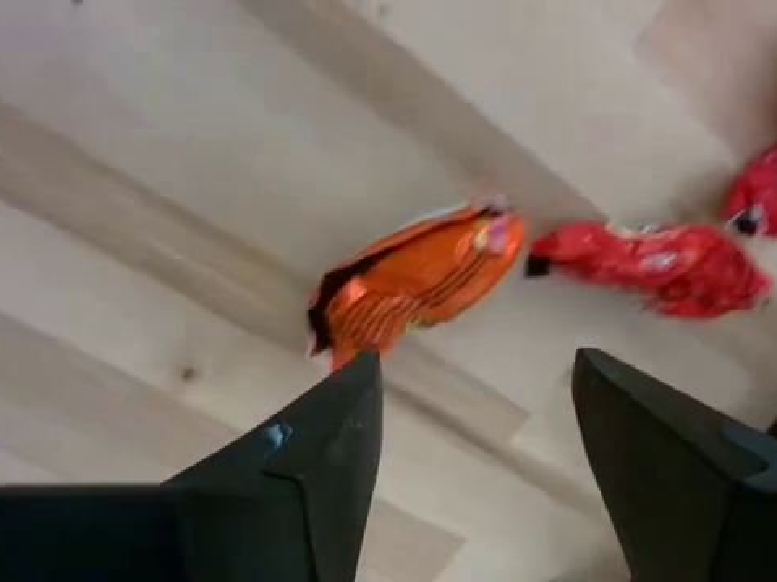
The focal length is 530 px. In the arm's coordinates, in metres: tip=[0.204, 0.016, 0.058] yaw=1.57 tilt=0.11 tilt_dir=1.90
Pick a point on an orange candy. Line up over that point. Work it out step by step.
Orange candy: pixel (411, 283)
Going straight down, the gripper lands at: (460, 297)
Error right in the image ≈ -0.014 m
Error up in the image ≈ 0.004 m
Image right, in the arm's axes = (cos(yaw), sin(yaw)) = (cos(1.57), sin(1.57)) = (0.001, 1.000)
Image up, in the arm's axes = (-sin(yaw), cos(yaw)) = (-1.000, 0.001)
Move = error right * image right + error up * image up = -0.014 * (0.001, 1.000) + 0.004 * (-1.000, 0.001) = (-0.004, -0.014) m
New position = tip + move = (0.204, 0.016) + (-0.004, -0.014) = (0.200, 0.002) m
Distance to move = sqrt((-0.004)^2 + (-0.014)^2) = 0.015 m
Lined up to begin with (within 0.02 m)? 0.015 < 0.02, so yes
